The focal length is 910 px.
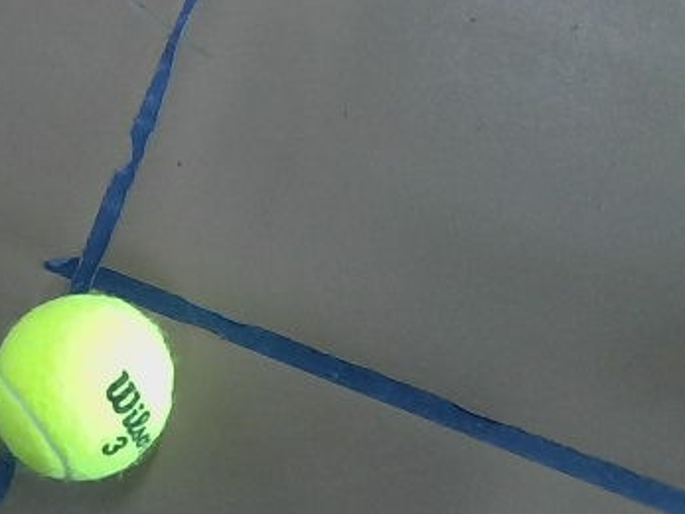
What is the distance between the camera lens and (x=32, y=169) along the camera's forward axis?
0.390m

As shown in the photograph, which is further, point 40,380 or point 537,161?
point 537,161

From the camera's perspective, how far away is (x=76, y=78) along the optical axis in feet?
1.290

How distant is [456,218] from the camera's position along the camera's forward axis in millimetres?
378

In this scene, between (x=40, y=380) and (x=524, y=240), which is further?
(x=524, y=240)

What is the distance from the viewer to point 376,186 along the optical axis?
0.381 m

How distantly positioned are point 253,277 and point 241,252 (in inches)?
0.47

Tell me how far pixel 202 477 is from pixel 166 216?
0.355ft

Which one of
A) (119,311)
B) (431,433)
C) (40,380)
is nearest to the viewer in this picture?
(40,380)

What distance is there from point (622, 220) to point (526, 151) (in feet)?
0.151

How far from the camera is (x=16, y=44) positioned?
15.61 inches

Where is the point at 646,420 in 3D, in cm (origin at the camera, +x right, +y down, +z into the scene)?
(11.4, 6.1, 36.7)

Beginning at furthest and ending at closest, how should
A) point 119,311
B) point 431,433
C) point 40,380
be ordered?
point 431,433
point 119,311
point 40,380

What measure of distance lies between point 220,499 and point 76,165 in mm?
153

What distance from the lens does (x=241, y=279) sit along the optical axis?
38.0 cm

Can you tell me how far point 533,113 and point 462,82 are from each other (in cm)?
3.1

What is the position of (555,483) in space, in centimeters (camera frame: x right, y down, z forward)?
(8.0, 8.6, 36.5)

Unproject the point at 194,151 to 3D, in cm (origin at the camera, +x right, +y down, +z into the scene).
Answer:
(-6.4, -4.5, 38.7)

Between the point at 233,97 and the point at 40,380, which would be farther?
the point at 233,97

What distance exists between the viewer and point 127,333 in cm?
32.8

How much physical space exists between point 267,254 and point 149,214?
0.054 m

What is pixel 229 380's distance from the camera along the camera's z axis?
0.375 meters

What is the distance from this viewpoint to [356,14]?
1.277 ft
